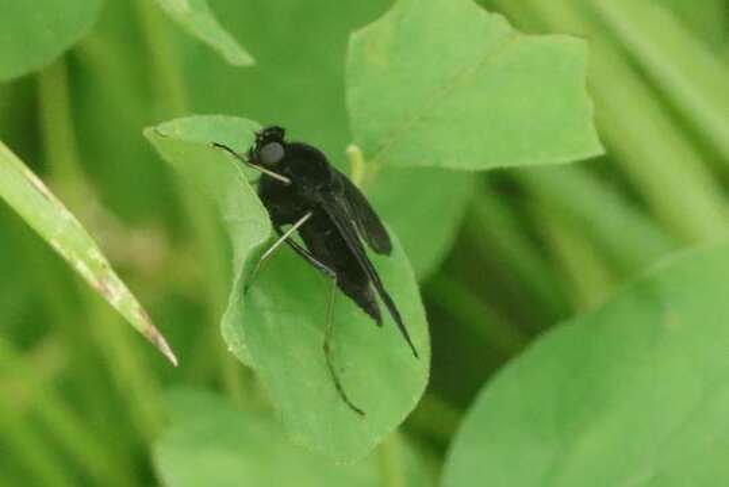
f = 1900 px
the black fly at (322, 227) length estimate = 11 mm.
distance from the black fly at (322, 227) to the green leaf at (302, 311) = 6 mm.
